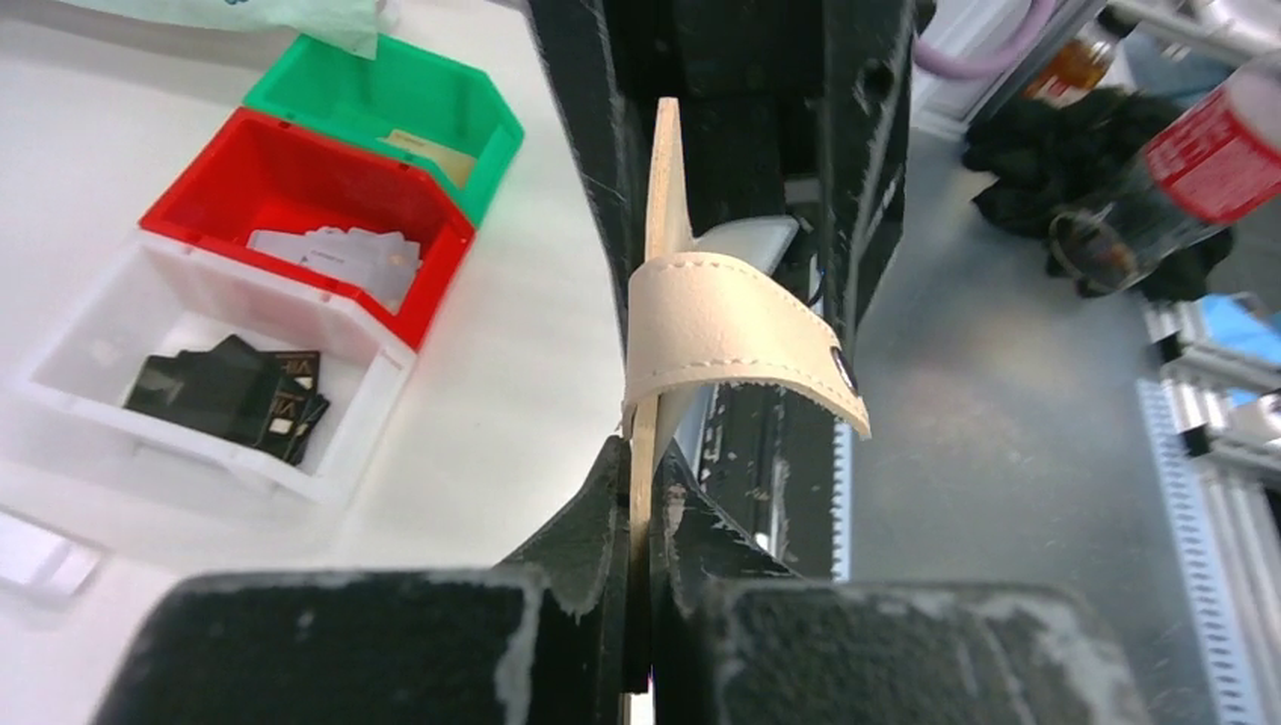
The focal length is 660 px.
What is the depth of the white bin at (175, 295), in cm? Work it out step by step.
Real size ≈ 12.3 cm
Opposite edges: (182, 453), (256, 269)
Size in pixels = √((256 − 182)² + (453 − 269)²) = 198 px
Distance from the camera = focal length × real size ÷ size in pixels = 660 × 12.3 ÷ 198 = 41.0 cm
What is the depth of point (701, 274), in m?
0.103
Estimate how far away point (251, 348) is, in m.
0.457
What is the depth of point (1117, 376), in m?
0.685
